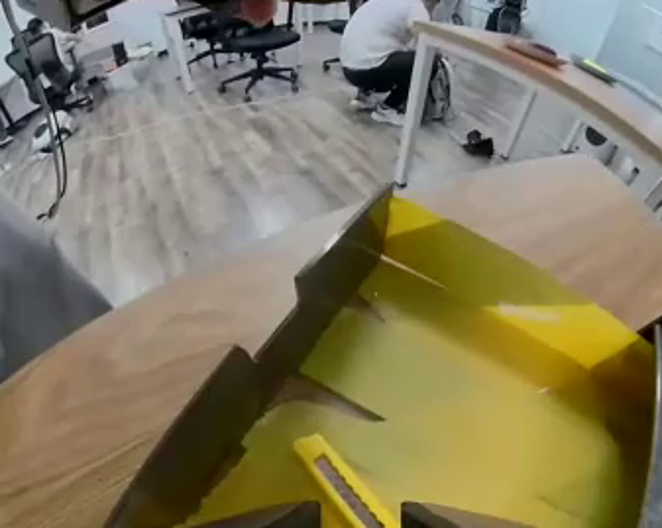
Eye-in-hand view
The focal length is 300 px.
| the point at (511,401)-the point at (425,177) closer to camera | point at (511,401) |
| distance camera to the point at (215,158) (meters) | 1.69 |
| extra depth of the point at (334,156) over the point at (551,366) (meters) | 1.53 |
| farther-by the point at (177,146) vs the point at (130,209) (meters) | 0.38 |
